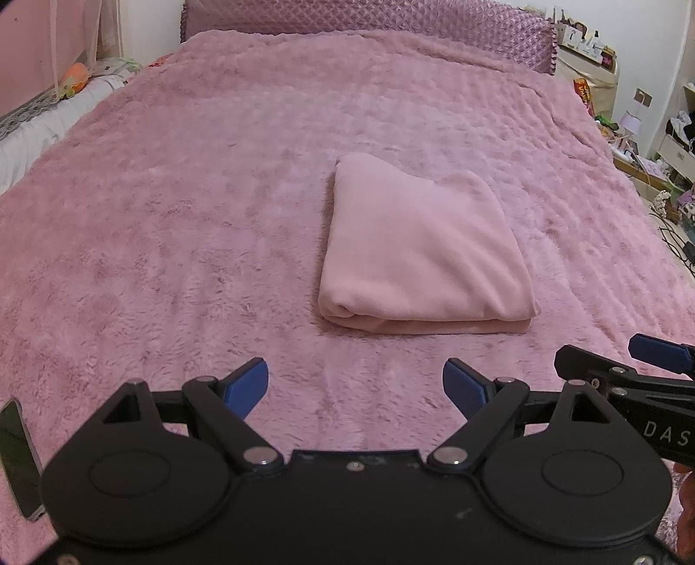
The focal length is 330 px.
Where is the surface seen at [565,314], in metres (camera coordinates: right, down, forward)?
(0.270, 0.039, 0.363)

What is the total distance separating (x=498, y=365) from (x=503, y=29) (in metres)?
1.603

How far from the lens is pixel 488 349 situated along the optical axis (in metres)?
0.325

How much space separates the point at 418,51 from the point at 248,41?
0.713m

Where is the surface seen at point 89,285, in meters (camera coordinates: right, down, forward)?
(-0.327, 0.001, 0.297)

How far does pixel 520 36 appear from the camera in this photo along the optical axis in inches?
42.52

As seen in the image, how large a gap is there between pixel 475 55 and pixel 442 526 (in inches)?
62.60

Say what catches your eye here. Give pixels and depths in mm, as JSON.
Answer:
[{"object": "fuzzy pink plush bedspread", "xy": [183, 226], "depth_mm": 398}]

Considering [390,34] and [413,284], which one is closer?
[413,284]

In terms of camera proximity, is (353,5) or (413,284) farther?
(353,5)

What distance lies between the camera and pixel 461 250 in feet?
1.122

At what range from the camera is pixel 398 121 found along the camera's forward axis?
0.742m

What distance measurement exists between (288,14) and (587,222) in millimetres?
1546

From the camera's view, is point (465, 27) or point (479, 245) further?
point (465, 27)

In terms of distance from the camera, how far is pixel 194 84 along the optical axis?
0.854 metres

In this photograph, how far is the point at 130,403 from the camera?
7.4 centimetres

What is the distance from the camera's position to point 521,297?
322 mm

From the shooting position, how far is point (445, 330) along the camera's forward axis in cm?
33.6
